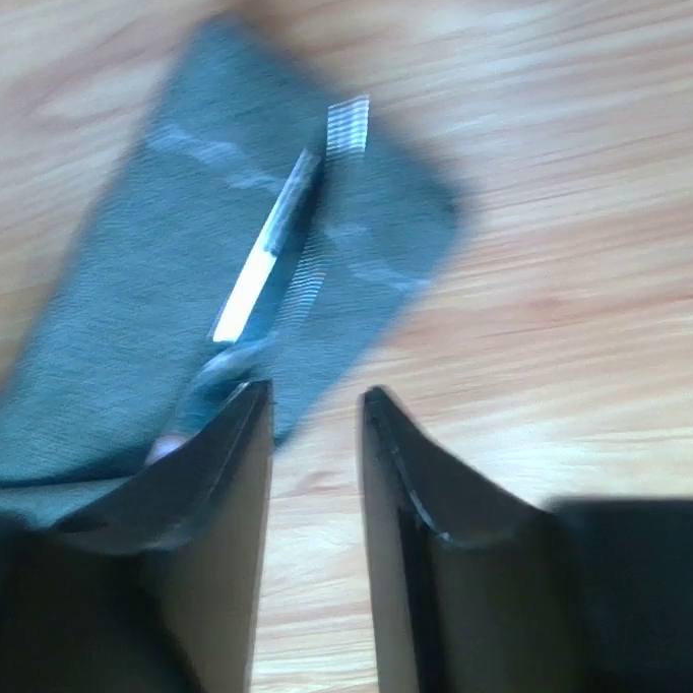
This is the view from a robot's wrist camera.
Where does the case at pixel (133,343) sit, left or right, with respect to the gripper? left
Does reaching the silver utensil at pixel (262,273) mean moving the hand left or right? left
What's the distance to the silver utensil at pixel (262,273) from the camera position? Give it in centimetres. roughly 18.9 cm
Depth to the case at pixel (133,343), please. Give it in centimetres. roughly 20.0 cm
